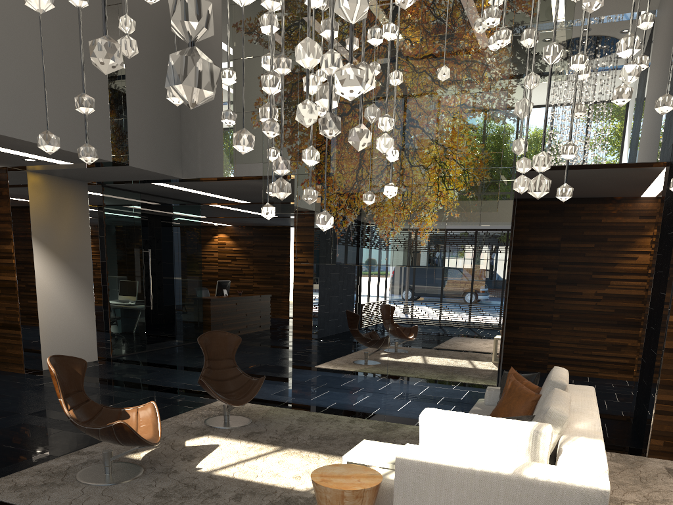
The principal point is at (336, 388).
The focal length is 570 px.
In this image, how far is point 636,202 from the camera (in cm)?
855

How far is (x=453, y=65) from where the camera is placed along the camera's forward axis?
5.64m

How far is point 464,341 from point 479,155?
2.20 meters

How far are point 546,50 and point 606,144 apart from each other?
19.5ft

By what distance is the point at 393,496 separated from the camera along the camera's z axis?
10.8ft

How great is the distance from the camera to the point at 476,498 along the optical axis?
2.84m

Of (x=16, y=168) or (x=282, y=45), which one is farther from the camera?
(x=16, y=168)

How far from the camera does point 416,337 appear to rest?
7.24m

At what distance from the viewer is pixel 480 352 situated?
6.96 metres

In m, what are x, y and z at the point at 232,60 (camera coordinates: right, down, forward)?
(-1.19, -3.77, 6.52)

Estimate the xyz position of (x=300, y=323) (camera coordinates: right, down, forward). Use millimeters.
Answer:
(-504, -896, 7828)

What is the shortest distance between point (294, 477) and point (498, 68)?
4.37 metres

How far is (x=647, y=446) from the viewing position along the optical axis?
5.24 m

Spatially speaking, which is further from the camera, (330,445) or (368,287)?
(368,287)

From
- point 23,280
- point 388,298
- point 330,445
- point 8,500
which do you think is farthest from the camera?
point 23,280

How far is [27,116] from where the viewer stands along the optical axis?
580 centimetres

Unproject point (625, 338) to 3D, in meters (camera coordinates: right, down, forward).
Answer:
(4.56, -0.80, 8.95)

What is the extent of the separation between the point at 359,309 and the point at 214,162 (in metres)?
2.93

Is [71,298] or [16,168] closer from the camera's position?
[16,168]

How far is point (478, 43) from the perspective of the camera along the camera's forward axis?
18.1 ft

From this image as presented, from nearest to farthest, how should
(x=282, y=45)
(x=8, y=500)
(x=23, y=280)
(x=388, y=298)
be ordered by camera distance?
(x=282, y=45) < (x=8, y=500) < (x=388, y=298) < (x=23, y=280)

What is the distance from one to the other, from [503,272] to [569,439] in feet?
12.5

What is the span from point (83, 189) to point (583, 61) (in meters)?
9.04
